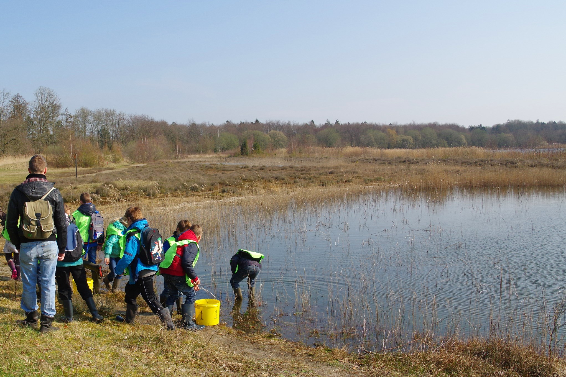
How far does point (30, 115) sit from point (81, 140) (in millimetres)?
10945

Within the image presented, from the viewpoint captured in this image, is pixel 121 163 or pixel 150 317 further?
pixel 121 163

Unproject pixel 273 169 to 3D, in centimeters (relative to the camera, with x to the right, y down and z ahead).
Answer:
(-79, -158, 3572)

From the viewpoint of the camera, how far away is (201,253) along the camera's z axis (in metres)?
10.2

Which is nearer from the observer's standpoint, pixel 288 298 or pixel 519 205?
pixel 288 298

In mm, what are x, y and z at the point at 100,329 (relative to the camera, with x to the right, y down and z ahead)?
(-2115, 1632, 5020)

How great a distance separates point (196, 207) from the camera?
16.3 m

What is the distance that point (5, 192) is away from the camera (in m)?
19.4

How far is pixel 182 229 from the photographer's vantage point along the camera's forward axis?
5.46m

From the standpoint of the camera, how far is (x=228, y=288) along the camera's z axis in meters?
7.81

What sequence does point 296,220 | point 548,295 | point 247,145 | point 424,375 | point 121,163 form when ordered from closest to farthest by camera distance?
point 424,375 → point 548,295 → point 296,220 → point 121,163 → point 247,145

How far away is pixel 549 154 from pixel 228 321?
33588mm

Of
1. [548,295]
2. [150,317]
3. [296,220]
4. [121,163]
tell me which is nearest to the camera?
[150,317]

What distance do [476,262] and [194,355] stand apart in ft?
22.7

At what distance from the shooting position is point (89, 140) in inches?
1983

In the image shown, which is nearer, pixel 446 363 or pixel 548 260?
pixel 446 363

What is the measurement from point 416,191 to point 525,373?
54.7ft

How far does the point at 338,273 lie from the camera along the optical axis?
8.58 metres

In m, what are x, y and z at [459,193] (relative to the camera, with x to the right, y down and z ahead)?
(8.16, 0.22, 20.03)

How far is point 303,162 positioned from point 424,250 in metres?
34.3

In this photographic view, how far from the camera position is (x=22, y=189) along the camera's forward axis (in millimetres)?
4215

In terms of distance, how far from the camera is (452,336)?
16.8 feet

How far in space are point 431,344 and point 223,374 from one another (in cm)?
246
